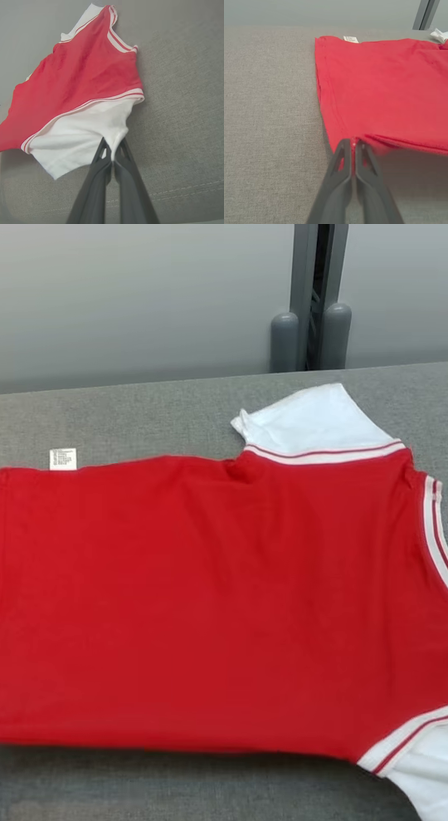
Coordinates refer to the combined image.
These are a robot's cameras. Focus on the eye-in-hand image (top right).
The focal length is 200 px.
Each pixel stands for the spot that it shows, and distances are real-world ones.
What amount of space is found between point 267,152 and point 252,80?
12.5 cm

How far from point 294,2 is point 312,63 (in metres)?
0.433

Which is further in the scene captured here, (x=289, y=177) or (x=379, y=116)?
(x=379, y=116)

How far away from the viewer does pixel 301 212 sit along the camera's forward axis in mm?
186

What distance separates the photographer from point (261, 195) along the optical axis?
0.196 m

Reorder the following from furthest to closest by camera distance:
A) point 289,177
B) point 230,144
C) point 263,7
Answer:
point 263,7
point 230,144
point 289,177

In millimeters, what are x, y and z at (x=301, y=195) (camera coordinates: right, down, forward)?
(-33, 81, 196)

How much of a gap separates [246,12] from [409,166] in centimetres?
69.1

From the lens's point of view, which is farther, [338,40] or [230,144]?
[338,40]

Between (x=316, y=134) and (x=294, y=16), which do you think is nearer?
(x=316, y=134)

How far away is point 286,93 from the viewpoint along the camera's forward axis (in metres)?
0.283

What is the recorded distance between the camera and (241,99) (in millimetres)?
277

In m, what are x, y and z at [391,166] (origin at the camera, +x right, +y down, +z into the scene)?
(0.061, 0.060, 0.215)

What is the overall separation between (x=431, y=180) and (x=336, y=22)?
63.9 centimetres

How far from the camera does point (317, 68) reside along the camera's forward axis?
1.024 ft

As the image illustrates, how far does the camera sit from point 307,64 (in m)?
0.332

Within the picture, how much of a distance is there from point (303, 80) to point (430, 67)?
0.658 feet

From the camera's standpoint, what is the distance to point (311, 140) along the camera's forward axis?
0.234 metres

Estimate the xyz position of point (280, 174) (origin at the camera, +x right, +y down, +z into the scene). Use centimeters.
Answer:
(-5.6, 6.4, 20.8)

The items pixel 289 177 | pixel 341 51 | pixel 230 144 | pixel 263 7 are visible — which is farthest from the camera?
pixel 263 7

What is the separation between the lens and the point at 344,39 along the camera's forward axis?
0.390m

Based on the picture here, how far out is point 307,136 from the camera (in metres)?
0.237

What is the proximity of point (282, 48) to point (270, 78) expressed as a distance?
3.50 inches
